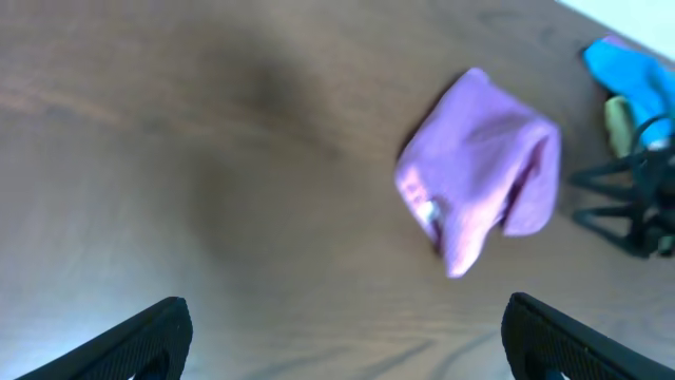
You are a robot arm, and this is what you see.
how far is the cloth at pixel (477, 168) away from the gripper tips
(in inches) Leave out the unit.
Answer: 11.3
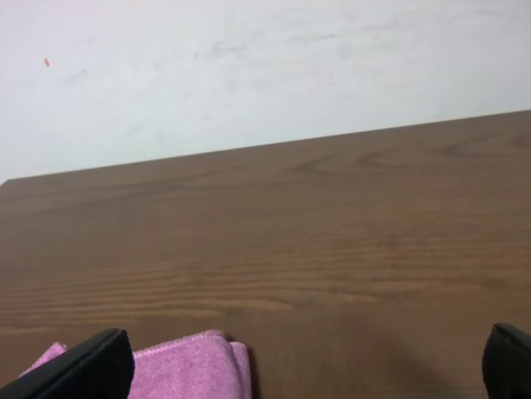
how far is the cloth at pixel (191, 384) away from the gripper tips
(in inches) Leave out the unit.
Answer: 7.2
